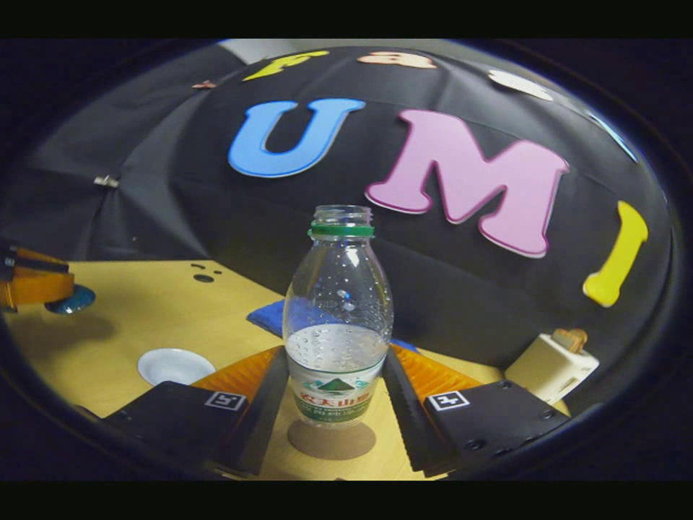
depth at the point at [273, 214]	63.5 cm
sensor-to-point at [213, 218] distance	61.1 cm
depth of the point at [241, 178]	60.2 cm
measured depth of the point at [288, 128]	58.7 cm
direct distance the point at [241, 178]–the point at [288, 128]	21.7 cm
